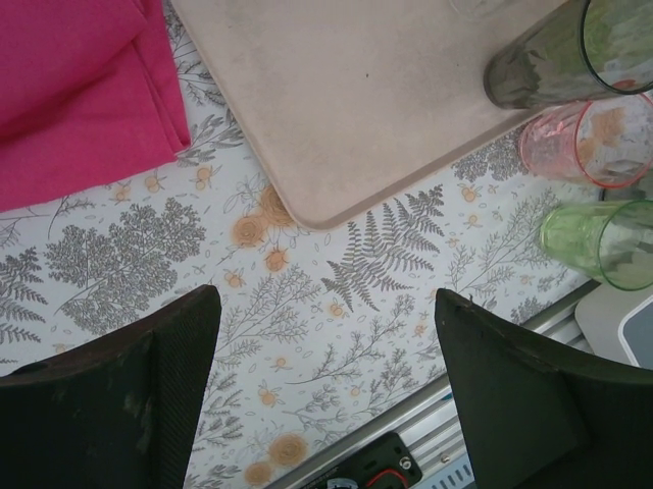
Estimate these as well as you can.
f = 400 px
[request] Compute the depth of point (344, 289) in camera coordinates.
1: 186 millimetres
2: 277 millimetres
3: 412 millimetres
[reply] 3
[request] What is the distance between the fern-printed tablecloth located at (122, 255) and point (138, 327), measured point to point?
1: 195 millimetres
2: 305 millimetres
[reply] 2
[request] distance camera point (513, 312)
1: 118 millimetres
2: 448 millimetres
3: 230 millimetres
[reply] 2
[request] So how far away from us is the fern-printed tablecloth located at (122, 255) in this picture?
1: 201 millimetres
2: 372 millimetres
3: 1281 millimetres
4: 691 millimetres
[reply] 2
